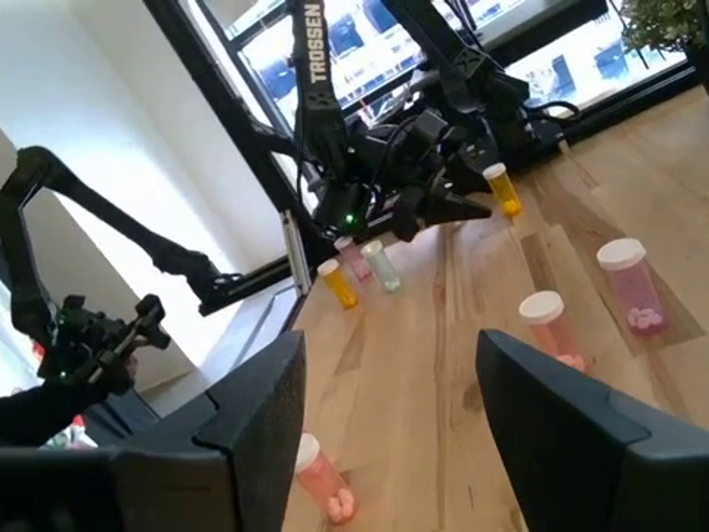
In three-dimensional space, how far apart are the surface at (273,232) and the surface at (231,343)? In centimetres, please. 91.8cm
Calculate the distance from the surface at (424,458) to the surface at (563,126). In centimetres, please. 56.1cm
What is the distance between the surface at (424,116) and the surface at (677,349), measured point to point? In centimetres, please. 37.3cm
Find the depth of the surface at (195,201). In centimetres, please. 370.2cm
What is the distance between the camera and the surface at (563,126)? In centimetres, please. 69.7cm
